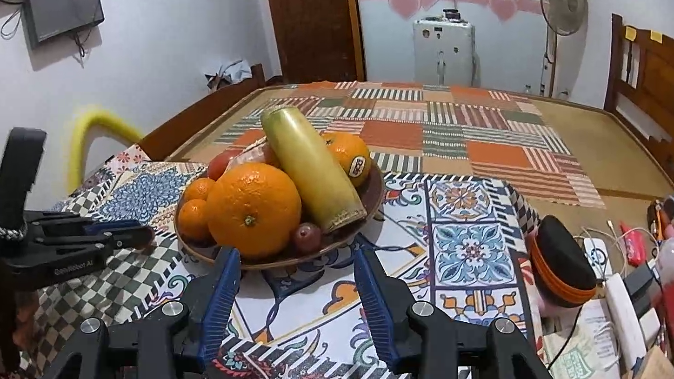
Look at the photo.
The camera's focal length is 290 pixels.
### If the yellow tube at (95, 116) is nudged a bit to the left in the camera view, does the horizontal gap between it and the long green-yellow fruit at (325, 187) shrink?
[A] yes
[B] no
B

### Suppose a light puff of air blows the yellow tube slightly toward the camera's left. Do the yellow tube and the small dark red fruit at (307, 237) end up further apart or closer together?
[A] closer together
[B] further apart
B

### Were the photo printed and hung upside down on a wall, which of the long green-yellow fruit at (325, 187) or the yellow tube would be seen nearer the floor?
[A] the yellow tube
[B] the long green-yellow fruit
A

